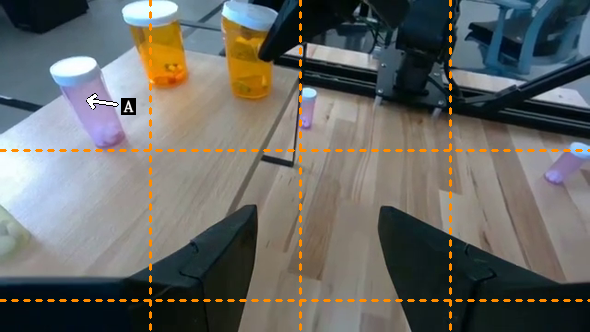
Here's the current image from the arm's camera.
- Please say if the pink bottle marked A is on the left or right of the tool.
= left
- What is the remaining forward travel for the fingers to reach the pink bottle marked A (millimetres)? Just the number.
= 106
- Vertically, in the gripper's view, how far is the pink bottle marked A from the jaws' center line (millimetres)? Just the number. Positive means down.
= -31
